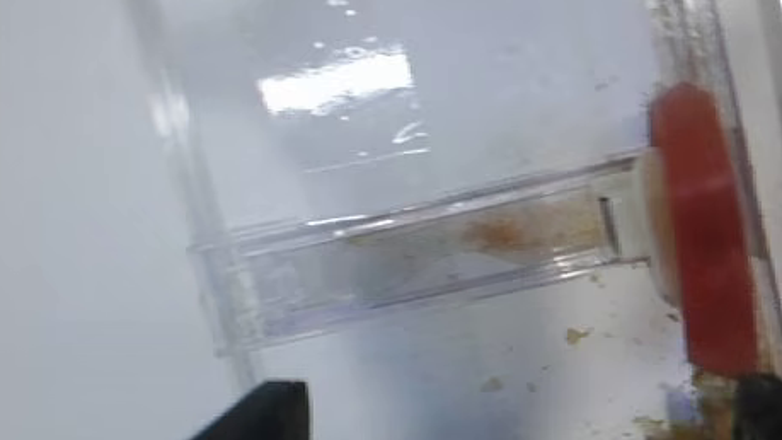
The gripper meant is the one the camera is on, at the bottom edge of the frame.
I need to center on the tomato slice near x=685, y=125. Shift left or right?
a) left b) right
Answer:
b
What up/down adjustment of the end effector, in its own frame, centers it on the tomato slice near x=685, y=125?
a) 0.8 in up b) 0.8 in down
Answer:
a
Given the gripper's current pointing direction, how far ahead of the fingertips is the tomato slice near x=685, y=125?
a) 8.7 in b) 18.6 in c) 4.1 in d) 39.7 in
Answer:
c
